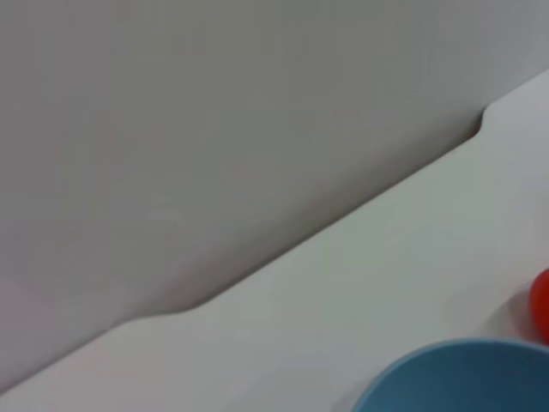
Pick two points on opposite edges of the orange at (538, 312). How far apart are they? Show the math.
True size: about 3.9 cm
Edges: (538, 275), (538, 336)
Size in pixels = 336 - 275 = 61 px
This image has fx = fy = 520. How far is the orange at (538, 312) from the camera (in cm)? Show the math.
Distance from the camera = focal length * true size / size in pixels = 520 * 3.9 / 61 = 33.2 cm
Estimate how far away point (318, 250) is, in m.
0.405
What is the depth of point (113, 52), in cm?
26.8
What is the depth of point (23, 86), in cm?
25.1
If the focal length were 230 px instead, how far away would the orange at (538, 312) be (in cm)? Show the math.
Distance from the camera = focal length * true size / size in pixels = 230 * 3.9 / 61 = 14.7 cm
